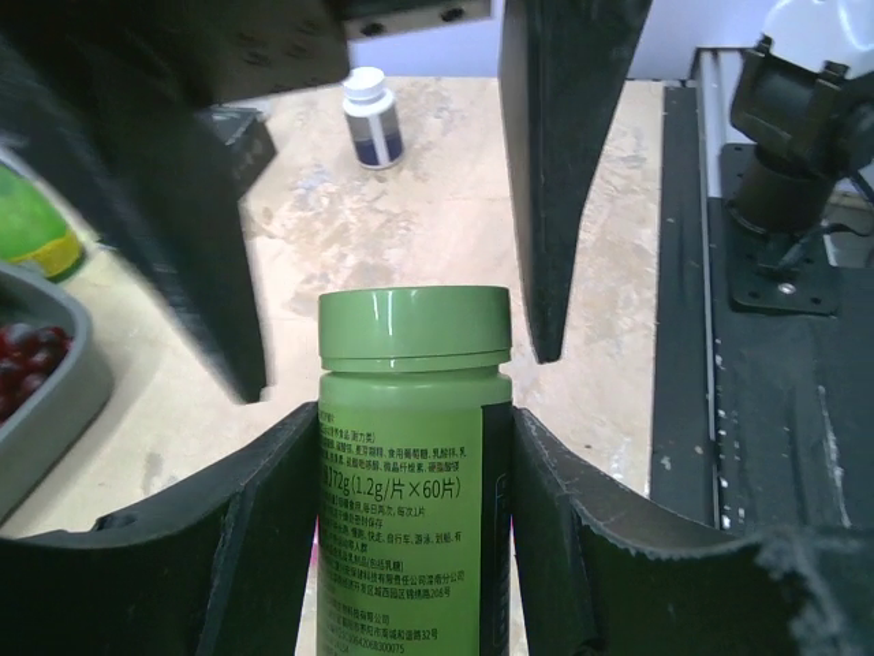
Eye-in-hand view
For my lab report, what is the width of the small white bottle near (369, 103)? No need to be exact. Approx. 5 centimeters
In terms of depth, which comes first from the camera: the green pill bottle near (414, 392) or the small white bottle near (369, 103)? The green pill bottle
